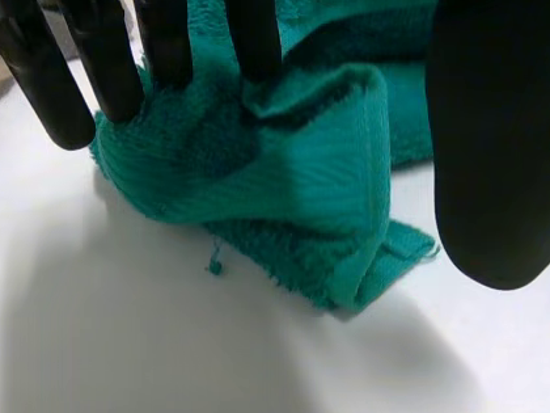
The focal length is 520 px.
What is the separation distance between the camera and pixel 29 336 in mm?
184

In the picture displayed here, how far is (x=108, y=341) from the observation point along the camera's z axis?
0.184 meters

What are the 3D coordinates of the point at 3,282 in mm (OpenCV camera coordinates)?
(-110, 31, 203)

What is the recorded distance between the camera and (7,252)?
21.5 cm

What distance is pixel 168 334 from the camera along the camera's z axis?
7.36 inches

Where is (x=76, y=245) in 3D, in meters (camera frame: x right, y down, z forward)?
(-0.086, 0.017, 0.219)

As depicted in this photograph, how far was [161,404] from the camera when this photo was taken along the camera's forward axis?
16.7 cm

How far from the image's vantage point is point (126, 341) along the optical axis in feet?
0.605

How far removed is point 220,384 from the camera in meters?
0.173

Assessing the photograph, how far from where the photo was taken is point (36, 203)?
0.785 ft

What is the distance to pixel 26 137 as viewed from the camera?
284mm

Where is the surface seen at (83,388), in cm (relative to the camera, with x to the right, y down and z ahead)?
(-6.5, 6.2, 17.0)
